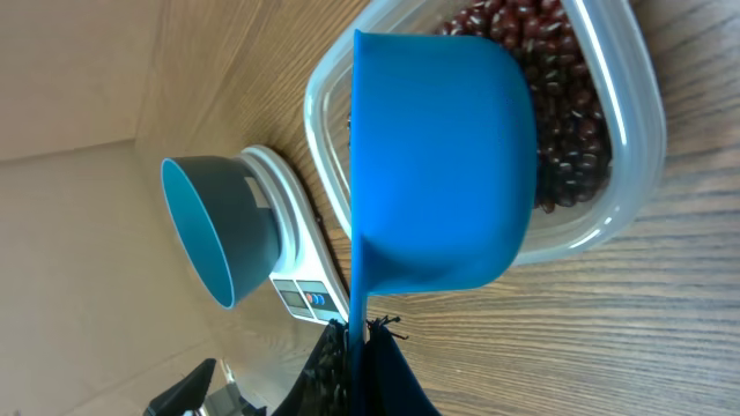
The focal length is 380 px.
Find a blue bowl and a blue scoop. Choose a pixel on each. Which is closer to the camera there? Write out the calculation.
Blue bowl: pixel (227, 230), depth ≈ 32.6 cm
Blue scoop: pixel (443, 132), depth ≈ 9.0 cm
Comparison: 9.0 < 32.6
Closer to the camera: blue scoop
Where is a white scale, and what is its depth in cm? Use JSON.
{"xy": [304, 276], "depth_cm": 41.5}
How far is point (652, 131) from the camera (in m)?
0.100
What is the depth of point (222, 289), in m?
0.426
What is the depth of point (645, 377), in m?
0.192
